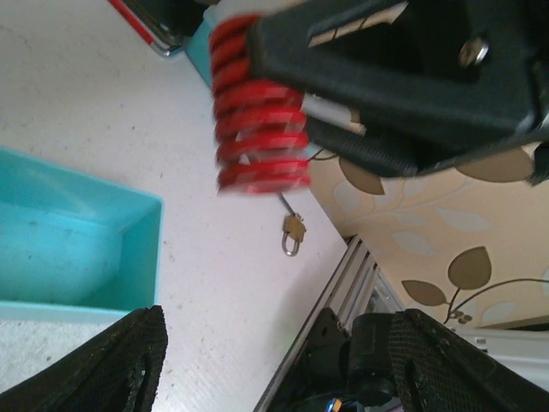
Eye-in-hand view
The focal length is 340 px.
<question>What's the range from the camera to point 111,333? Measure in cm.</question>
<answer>7.2 cm</answer>
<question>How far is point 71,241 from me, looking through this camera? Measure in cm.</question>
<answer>30.5 cm</answer>
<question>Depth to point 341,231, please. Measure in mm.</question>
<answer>706 mm</answer>
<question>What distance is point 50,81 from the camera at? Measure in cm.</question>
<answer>35.5 cm</answer>
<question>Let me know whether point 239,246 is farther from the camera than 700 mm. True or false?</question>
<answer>false</answer>
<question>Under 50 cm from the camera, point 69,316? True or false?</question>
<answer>true</answer>
